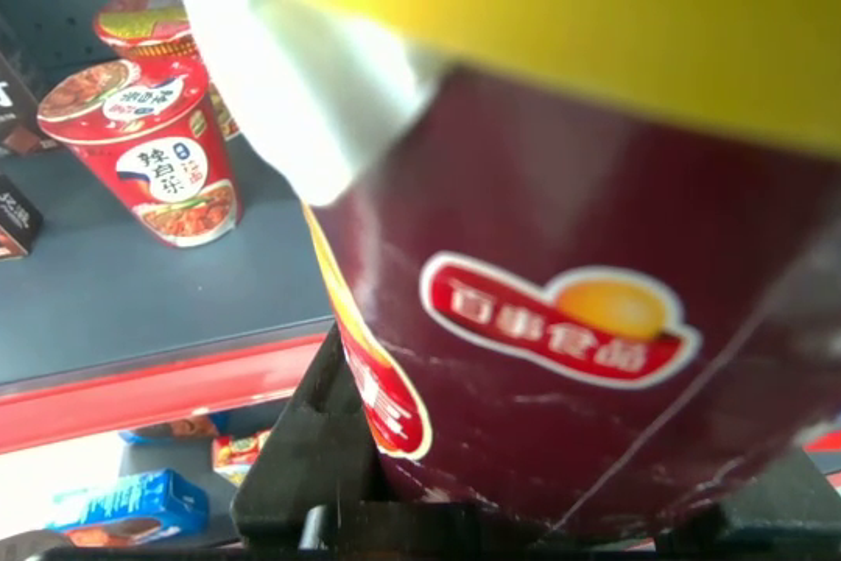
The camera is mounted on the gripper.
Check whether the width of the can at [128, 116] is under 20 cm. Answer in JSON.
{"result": true}

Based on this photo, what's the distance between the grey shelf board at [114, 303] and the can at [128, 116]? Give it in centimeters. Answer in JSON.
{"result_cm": 12.5}

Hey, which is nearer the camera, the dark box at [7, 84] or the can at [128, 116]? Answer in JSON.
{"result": "can"}

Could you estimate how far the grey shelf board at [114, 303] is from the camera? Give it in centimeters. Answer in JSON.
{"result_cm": 34.0}

